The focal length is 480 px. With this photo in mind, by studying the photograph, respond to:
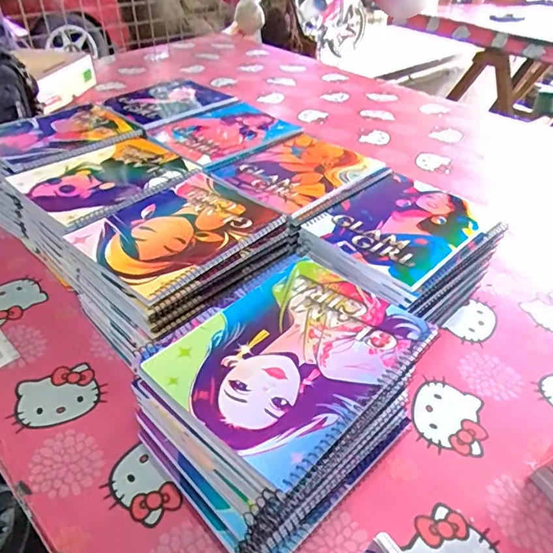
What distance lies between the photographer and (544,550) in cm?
39.7

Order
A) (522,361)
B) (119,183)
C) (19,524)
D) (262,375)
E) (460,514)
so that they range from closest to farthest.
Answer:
(262,375) < (460,514) < (522,361) < (119,183) < (19,524)

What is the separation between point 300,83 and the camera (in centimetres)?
132.5

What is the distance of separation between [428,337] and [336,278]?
0.337 feet

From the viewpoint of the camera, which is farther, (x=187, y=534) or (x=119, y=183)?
(x=119, y=183)

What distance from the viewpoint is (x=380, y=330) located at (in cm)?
40.8

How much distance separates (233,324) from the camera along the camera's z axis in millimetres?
405

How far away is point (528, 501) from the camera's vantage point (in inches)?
16.87

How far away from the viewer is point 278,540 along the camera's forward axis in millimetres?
381

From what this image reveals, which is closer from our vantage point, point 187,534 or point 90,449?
point 187,534

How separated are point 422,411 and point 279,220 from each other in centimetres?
25.8

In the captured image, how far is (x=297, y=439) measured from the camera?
1.067ft

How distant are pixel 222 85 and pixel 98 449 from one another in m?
1.071

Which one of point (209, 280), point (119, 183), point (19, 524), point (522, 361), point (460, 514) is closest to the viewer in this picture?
point (460, 514)

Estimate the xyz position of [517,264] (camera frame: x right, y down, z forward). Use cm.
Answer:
(34.8, -1.7, 69.5)

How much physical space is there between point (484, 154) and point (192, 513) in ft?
2.922

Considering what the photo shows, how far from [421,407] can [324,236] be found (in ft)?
0.684

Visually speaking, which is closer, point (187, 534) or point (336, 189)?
point (187, 534)

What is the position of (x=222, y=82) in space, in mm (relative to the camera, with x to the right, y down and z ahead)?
(-144, -518, 1286)

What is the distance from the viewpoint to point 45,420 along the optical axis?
478mm

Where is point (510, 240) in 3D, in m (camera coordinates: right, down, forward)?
(0.359, -0.054, 0.736)

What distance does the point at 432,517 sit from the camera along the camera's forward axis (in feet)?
1.360

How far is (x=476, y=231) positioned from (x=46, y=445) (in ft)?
1.646
